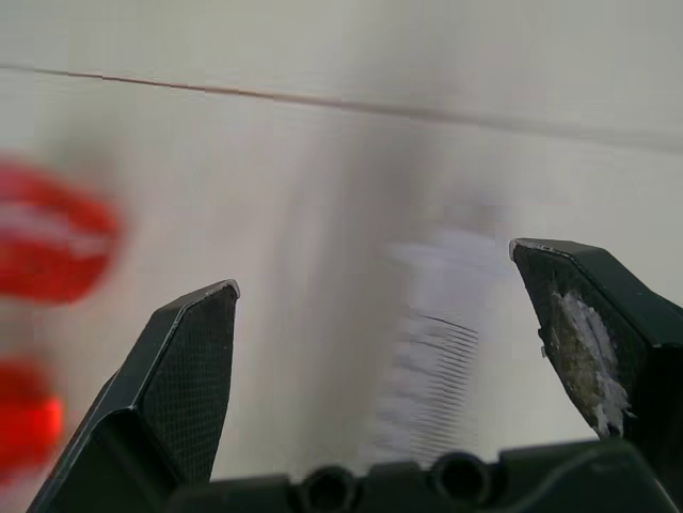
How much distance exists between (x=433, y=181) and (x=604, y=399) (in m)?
0.144

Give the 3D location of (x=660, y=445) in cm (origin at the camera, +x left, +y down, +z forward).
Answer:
(-4.7, 2.8, 6.1)

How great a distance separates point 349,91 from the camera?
22.6 centimetres

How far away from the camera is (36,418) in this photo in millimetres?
199

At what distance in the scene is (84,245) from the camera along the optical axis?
213 mm

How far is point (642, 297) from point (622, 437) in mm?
21

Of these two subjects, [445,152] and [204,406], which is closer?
[204,406]

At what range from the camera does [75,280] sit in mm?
214

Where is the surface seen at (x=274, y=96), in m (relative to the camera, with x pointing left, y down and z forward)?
(0.034, -0.088, 0.234)

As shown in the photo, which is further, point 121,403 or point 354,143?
point 354,143

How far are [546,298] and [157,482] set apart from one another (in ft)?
0.254

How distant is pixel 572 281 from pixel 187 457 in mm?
71

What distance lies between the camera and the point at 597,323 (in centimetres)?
6.8

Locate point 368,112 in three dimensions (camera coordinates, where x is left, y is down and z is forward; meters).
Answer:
(-0.017, -0.074, 0.220)

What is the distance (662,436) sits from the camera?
0.199 feet

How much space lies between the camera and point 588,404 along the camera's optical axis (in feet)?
0.240

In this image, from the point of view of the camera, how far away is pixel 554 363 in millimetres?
85

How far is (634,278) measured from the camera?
0.068 metres

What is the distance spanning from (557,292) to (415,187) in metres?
0.127

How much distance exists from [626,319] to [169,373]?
6.9 cm

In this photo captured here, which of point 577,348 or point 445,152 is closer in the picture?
point 577,348
